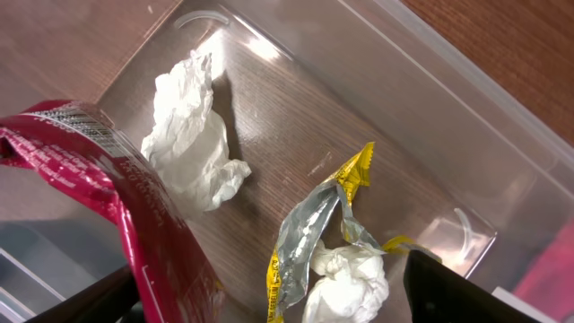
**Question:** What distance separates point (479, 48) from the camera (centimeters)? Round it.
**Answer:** Approximately 22 centimeters.

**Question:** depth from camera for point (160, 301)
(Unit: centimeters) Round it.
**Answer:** Somewhere near 7 centimeters.

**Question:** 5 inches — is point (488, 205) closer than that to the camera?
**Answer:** No.

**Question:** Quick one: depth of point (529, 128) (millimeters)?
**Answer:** That's 219 millimeters.

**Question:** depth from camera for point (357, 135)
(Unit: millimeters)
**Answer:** Around 212 millimeters.

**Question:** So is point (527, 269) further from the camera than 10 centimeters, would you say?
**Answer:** Yes.

